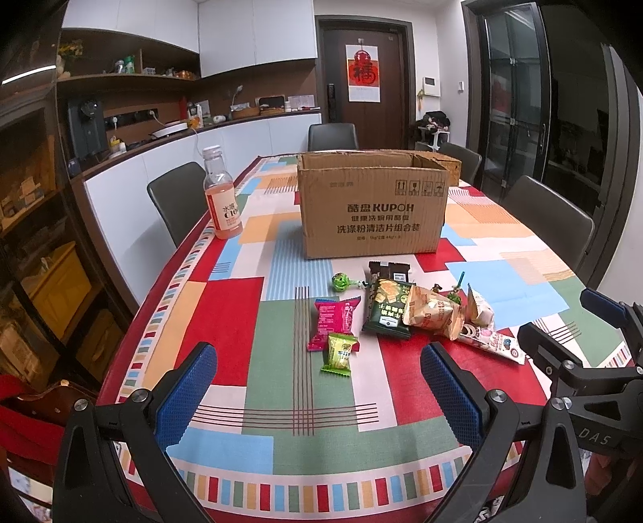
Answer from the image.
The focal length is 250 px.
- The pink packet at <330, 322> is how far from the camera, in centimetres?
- Looks like 27 cm.
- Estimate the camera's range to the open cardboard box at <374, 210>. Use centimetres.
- 35 cm from the camera.
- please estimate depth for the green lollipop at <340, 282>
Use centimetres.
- Depth: 33 cm.
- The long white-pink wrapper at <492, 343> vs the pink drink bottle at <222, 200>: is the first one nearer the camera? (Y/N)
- Y
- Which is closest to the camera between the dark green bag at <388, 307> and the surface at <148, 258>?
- The dark green bag at <388, 307>, I think.
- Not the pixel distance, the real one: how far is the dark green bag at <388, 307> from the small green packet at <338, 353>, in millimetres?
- That's roughly 80 mm.
